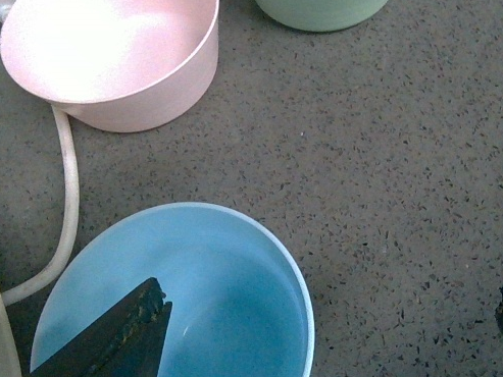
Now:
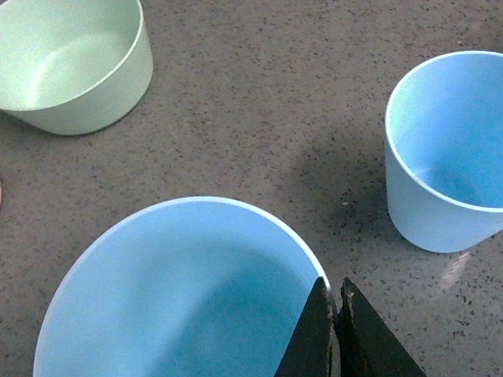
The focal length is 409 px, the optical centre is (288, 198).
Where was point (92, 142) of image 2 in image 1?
[314, 43]
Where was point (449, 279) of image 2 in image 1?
out of view
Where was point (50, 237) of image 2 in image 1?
[256, 124]
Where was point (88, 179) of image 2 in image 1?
[305, 78]
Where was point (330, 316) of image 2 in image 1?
on the gripper
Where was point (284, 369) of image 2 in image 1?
on the gripper
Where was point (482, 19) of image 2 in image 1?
out of view
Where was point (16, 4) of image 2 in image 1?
out of view
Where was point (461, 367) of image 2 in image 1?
out of view
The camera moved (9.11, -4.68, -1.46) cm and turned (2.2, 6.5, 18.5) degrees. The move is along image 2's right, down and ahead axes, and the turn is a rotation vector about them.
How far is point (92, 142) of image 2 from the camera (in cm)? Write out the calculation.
Same point in image 1: (314, 43)
Lens distortion: small
Without the rotation = (314, 43) rotated by (-2.2, -6.5, -18.5) degrees = (221, 67)
Shift in x = 221 − 92 = 129 px
Pixels from centre = 221 − 288 = -67 px
Depth = (focal length × move right − pixels from centre × move ahead) ÷ shift = (409 × 9.11 − (-67) × (-1.46)) ÷ 129 = (3725.99 − 97.82) ÷ 129 = 3628.17 ÷ 129 = 28.1 cm
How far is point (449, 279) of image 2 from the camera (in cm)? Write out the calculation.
Same point in image 1: out of view, so can't triangulate
Depth by eye ≈ 21.5 cm
